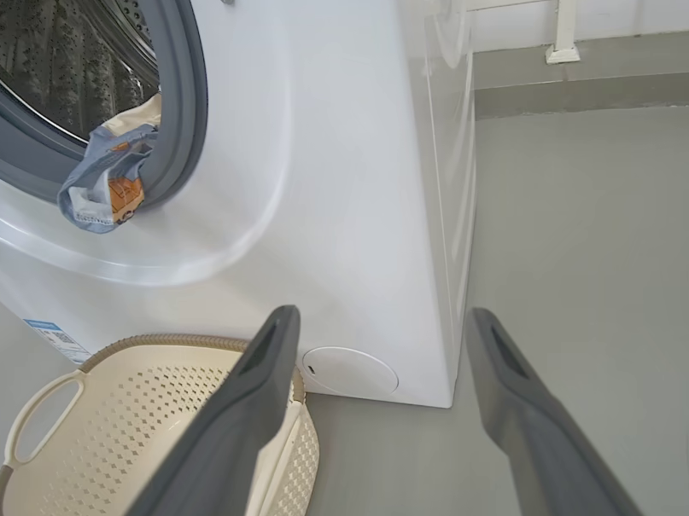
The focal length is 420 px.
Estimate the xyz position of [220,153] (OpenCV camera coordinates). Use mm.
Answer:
(-90, -77, 312)

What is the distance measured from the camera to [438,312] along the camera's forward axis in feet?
1.14

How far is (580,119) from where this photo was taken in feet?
2.75

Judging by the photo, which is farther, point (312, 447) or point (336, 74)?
point (312, 447)

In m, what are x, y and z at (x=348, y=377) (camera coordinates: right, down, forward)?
(0.006, 0.131, 0.461)

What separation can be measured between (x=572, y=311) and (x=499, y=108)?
547 millimetres

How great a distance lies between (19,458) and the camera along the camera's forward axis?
434mm

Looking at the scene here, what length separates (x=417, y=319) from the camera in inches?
14.02

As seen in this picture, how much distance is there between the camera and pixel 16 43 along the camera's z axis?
472mm

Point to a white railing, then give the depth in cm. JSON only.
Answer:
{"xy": [567, 4], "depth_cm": 83.7}

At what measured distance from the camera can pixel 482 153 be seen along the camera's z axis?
841mm

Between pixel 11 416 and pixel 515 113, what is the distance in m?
1.08

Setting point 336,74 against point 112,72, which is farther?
point 112,72

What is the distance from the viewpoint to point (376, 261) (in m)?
0.32

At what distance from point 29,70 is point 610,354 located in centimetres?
74.3

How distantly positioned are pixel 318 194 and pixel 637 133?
776 mm

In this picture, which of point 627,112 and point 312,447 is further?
point 627,112

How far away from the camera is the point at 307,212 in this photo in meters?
0.30
